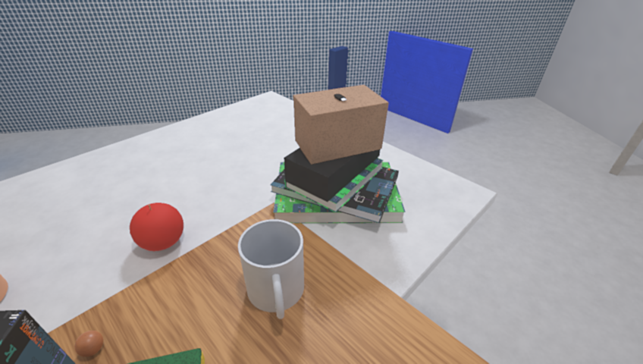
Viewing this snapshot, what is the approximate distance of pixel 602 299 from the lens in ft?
4.726

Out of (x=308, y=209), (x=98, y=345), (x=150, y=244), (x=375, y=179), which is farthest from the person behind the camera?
(x=375, y=179)

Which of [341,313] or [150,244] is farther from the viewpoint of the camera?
[150,244]

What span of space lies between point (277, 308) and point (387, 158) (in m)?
0.497

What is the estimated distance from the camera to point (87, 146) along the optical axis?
2380 mm

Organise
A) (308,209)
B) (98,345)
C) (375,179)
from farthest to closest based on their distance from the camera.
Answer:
(375,179) → (308,209) → (98,345)

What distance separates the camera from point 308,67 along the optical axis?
2645mm

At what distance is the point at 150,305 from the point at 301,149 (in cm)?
33.9

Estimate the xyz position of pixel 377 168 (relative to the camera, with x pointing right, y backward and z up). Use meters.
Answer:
(0.114, -0.673, 0.027)

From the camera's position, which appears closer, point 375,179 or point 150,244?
point 150,244

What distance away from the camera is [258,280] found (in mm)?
437

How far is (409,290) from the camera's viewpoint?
515 mm

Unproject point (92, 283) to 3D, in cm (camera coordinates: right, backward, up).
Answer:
(-35.4, -51.2, -15.6)

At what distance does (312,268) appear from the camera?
540 millimetres

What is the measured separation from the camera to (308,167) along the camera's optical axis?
1.824ft

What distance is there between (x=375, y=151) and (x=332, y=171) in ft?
0.484

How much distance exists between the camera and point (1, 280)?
487 mm

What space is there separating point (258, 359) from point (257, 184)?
0.370 metres

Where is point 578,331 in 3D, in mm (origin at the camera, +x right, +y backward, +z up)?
(1023, -1324, -597)

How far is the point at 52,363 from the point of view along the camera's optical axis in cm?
32.5

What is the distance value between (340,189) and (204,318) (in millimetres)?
296

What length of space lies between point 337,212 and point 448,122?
7.309 ft

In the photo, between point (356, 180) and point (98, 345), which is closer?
point (98, 345)
